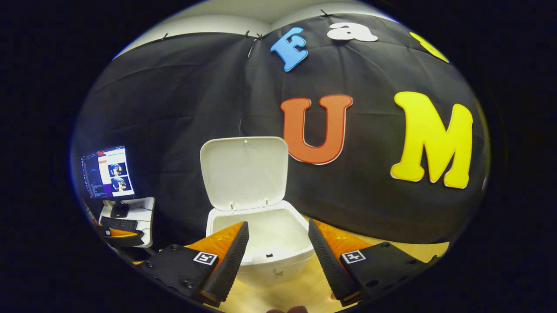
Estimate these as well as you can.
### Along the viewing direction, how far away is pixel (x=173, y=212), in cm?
75 centimetres

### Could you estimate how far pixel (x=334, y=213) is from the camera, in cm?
52 centimetres

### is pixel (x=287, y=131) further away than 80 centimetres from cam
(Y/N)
N

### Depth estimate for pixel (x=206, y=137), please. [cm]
67 centimetres

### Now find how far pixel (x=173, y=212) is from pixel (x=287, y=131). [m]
1.02 metres

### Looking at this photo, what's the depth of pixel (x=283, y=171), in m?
0.35 metres

